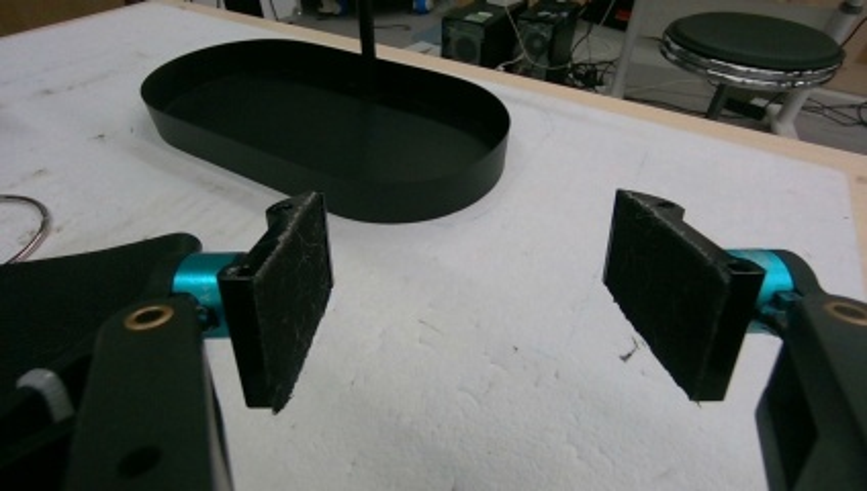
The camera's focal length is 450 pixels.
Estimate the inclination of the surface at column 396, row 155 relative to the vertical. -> About 88 degrees
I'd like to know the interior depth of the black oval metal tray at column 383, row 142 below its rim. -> About 28 millimeters
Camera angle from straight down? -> About 47 degrees
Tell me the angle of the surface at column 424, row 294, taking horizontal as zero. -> About 0 degrees
